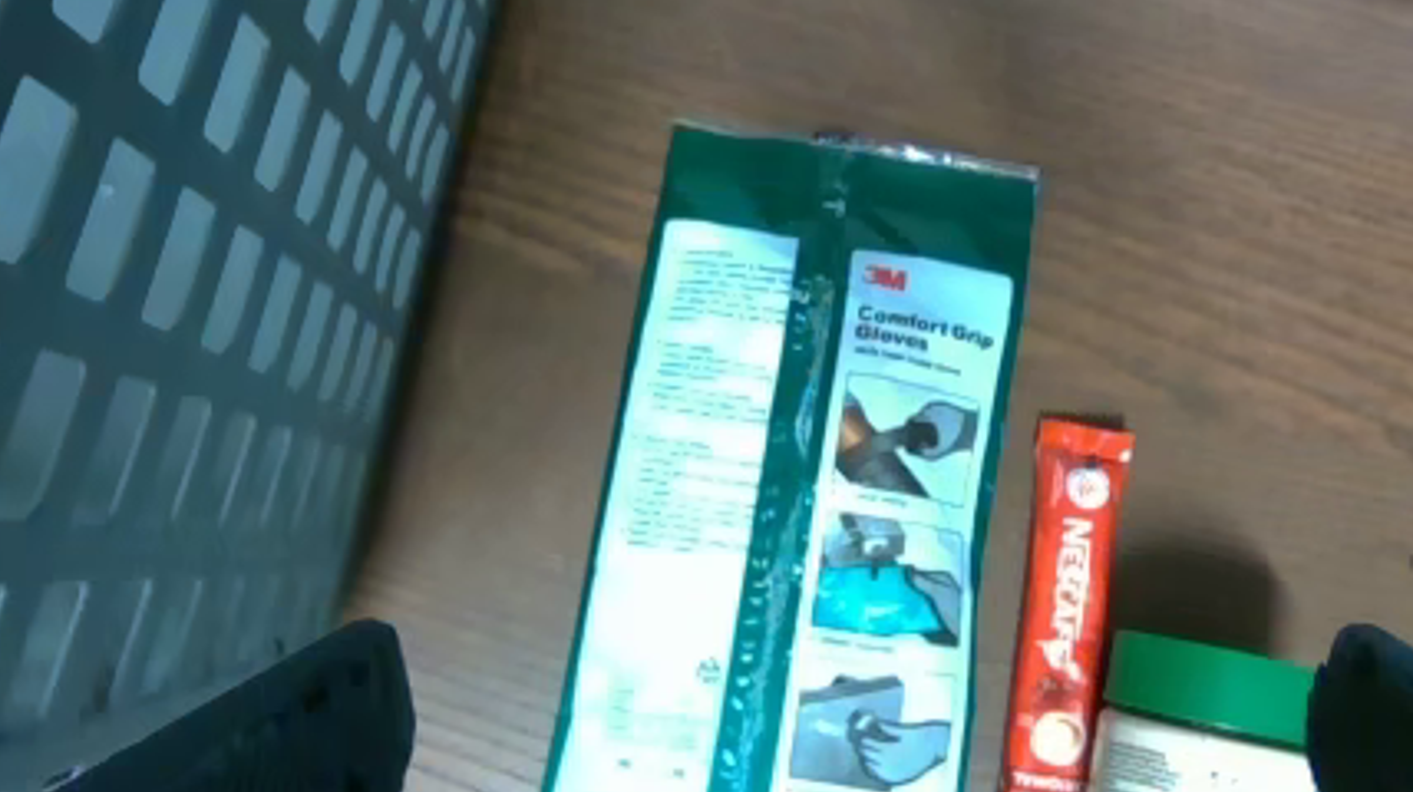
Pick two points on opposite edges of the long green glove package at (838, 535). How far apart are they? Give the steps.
Real size ≈ 12.9 cm
Edge pixels: (601, 508), (979, 552)
Size in pixels = √((979 - 601)² + (552 - 508)²) = 381 px
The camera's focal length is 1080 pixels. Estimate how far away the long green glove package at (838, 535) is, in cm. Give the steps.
Depth = focal length × real size / size in pixels = 1080 × 12.9 / 381 = 36.6 cm
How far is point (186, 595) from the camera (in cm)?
22.7
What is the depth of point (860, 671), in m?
0.349
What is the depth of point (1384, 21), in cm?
43.9
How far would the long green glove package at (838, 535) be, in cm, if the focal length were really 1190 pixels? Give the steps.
Depth = focal length × real size / size in pixels = 1190 × 12.9 / 381 = 40.3 cm
